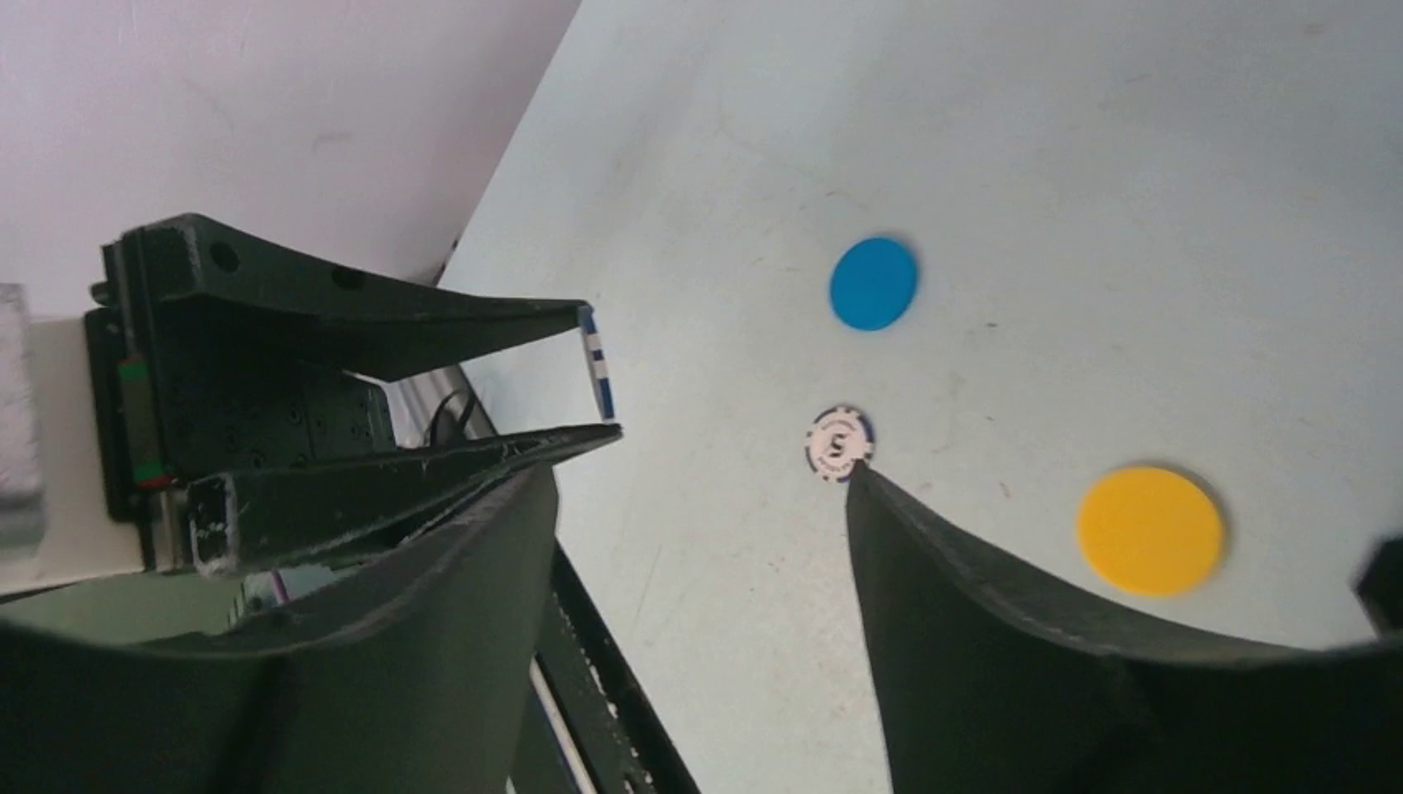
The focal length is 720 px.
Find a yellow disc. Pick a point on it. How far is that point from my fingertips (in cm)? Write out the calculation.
Where the fingertips would meet: at (699, 478), depth ≈ 14.9 cm
Yellow disc: at (1152, 521), depth ≈ 27.5 cm
Ahead = object depth − fingertip depth = 27.5 − 14.9 = 12.6 cm
Right of the fingertips ≈ 17.5 cm
Down from the fingertips ≈ 3.2 cm
Total distance = √(ahead² + right² + down²) = √(12.6² + 17.5² + 3.2²) = 21.8 cm
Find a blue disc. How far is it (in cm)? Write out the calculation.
Pixel: (874, 273)
Edge pixels: (839, 318), (907, 250)
Size in the image = √((907 − 839)² + (318 − 250)²) = 96 px
Real size ≈ 4.9 cm
Depth = focal length × real size / size in the image = 720 × 4.9 / 96 = 36.8 cm
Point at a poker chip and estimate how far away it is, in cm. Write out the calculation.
Pixel: (839, 434)
Edge pixels: (812, 470), (865, 417)
Size in the image = √((865 − 812)² + (470 − 417)²) = 75 px
Real size ≈ 4.0 cm
Depth = focal length × real size / size in the image = 720 × 4.0 / 75 = 38.4 cm
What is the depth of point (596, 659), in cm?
47.8
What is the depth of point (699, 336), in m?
0.461
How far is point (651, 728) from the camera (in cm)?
43.9
